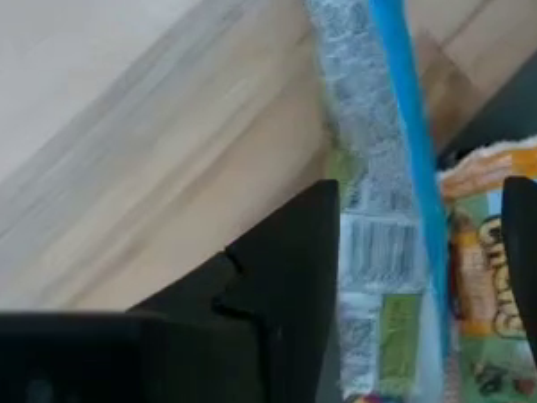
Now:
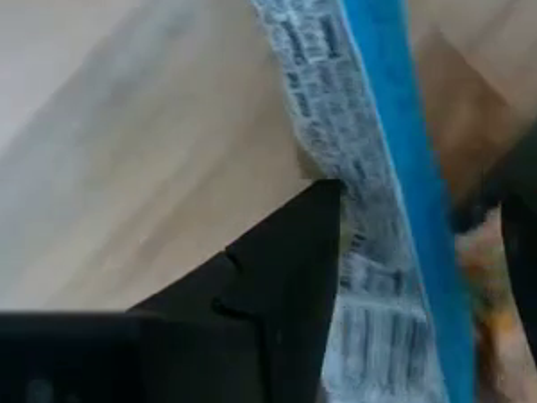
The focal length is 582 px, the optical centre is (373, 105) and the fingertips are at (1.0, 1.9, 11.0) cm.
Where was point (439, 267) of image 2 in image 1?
[427, 200]
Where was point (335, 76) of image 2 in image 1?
[360, 45]
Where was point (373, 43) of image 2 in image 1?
[387, 23]
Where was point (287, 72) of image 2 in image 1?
[324, 42]
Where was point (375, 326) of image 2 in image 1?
[376, 235]
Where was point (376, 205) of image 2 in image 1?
[381, 140]
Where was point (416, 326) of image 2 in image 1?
[407, 232]
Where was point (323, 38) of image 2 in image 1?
[352, 19]
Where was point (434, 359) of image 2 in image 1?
[420, 260]
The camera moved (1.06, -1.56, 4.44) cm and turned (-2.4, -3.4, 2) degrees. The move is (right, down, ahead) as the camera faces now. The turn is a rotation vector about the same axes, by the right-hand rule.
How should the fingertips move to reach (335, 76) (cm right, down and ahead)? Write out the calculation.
Match in image 1: (360, 45)
Lens distortion: small
Without the rotation = (360, 45) rotated by (2.4, 3.4, -2) degrees = (392, 20)
Parallax in x = 392 − 335 = 57 px
Pixels from centre = 392 − 373 = 19 px
Depth = (focal length × move right − pixels from centre × move ahead) ÷ parallax = (582 × 1.06 − 19 × 4.44) ÷ 57 = (616.92 − 84.36) ÷ 57 = 532.56 ÷ 57 = 9.3 cm
Right of the camera = (x − centre x) × depth ÷ focal length = (335 − 373) × 9.3 ÷ 582 = -0.6 cm
Down from the camera = (y − centre y) × depth ÷ focal length = (76 − 105) × 9.3 ÷ 582 = -0.5 cm
From the fingertips = (right, down, depth) − fingertips = (-0.6, -0.5, 9.3) − (1.0, 1.9, 11.0) = (-1.6, -2.4, -1.7) cm
Between the fingers? no
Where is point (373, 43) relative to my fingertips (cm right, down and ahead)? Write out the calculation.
Match in image 1: (387, 23)
Lens distortion: small
Without the rotation = (387, 23) rotated by (2.4, 3.4, -2) degrees = (419, -3)
Parallax in x = 419 − 373 = 46 px
Pixels from centre = 419 − 373 = 46 px
Depth = (focal length × move right − pixels from centre × move ahead) ÷ parallax = (582 × 1.06 − 46 × 4.44) ÷ 46 = (616.92 − 204.24) ÷ 46 = 412.68 ÷ 46 = 9.0 cm
Right of the camera = (x − centre x) × depth ÷ focal length = (373 − 373) × 9.0 ÷ 582 = 0.0 cm
Down from the camera = (y − centre y) × depth ÷ focal length = (43 − 105) × 9.0 ÷ 582 = -1.0 cm
From the fingertips = (right, down, depth) − fingertips = (0.0, -1.0, 9.0) − (1.0, 1.9, 11.0) = (-1.0, -2.9, -2.0) cm
Between the fingers? no
